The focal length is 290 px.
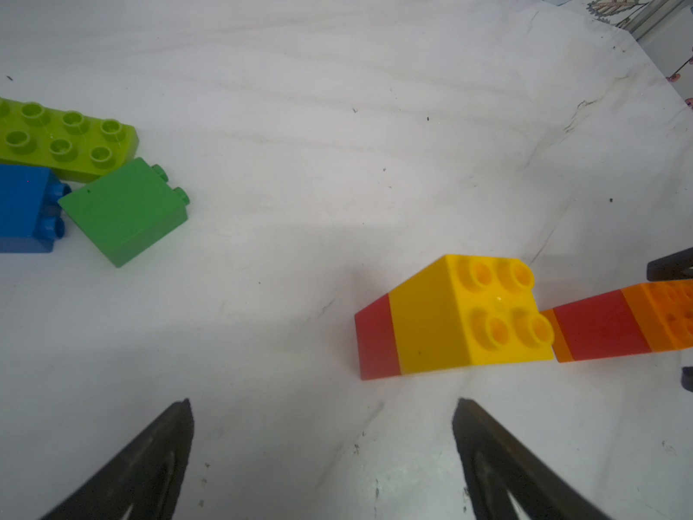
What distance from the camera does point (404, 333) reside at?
0.369 ft

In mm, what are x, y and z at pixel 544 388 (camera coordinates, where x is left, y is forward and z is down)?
(-119, 188, 73)

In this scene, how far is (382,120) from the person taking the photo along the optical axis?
0.228m

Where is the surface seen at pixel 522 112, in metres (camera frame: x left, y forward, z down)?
(-0.179, 0.310, -0.141)

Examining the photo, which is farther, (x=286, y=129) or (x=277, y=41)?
(x=277, y=41)

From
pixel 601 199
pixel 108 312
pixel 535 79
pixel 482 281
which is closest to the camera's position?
pixel 482 281

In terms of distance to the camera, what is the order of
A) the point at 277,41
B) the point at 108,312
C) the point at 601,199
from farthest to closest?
the point at 601,199
the point at 277,41
the point at 108,312

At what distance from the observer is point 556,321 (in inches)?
7.92

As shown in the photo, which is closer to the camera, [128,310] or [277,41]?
[128,310]

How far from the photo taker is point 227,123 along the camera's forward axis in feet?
0.573

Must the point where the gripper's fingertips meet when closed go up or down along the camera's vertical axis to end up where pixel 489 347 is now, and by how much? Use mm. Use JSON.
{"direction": "up", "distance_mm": 26}

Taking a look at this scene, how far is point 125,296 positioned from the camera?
0.400ft

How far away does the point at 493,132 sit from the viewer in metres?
0.275

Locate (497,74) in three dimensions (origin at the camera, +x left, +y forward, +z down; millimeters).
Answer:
(-162, 323, -187)

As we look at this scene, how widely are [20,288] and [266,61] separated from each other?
0.191 m

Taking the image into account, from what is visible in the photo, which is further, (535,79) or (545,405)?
(535,79)

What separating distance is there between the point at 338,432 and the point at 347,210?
0.372 feet

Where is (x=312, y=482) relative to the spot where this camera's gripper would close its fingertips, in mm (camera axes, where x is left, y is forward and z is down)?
(8, 28, 39)

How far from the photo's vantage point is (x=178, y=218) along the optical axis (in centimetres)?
13.6

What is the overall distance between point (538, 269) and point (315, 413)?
0.622 ft

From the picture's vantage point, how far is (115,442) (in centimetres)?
10.4

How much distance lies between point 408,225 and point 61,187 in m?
0.183

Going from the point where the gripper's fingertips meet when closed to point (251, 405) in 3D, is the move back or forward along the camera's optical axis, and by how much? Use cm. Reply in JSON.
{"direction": "forward", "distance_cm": 3.0}

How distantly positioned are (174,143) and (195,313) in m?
0.093

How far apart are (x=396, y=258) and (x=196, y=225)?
116 millimetres

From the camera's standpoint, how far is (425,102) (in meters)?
0.256

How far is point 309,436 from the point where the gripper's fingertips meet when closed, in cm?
4.3
